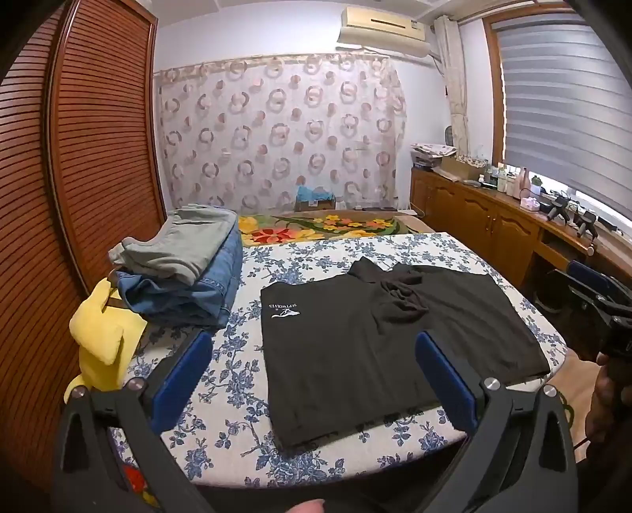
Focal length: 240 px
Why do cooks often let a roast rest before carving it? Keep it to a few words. To keep the juices in
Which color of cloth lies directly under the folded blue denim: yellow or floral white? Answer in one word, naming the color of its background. White
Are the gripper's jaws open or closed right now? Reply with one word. Open
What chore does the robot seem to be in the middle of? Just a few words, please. Folding clothes
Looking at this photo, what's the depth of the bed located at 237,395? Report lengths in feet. 0.8
